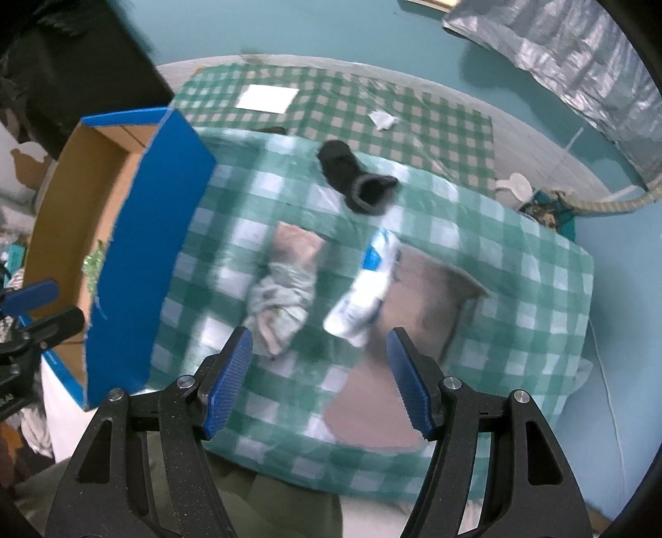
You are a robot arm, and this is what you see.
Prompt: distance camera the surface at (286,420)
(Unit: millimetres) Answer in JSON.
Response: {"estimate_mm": 236}

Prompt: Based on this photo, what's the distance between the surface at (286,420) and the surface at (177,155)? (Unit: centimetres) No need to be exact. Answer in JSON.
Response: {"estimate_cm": 29}

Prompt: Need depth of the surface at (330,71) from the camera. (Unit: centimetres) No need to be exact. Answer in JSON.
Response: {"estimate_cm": 67}

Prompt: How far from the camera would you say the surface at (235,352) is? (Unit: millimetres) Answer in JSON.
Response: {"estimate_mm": 95}

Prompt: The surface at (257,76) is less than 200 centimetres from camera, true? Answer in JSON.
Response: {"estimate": true}

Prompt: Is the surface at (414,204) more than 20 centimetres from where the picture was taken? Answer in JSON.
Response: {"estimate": true}

